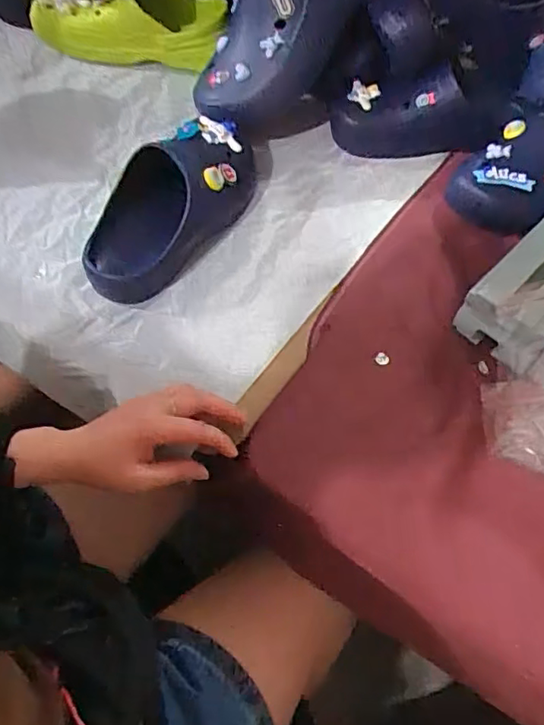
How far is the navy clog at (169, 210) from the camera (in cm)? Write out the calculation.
Endpoints: (89, 282), (240, 137)
Real size ≈ 21.9 cm
Size in the image = √((240 - 89)² + (282 - 137)²) = 209 px
Focal length ≈ 580 px
Depth = focal length × real size / size in the image = 580 × 21.9 / 209 = 60.8 cm
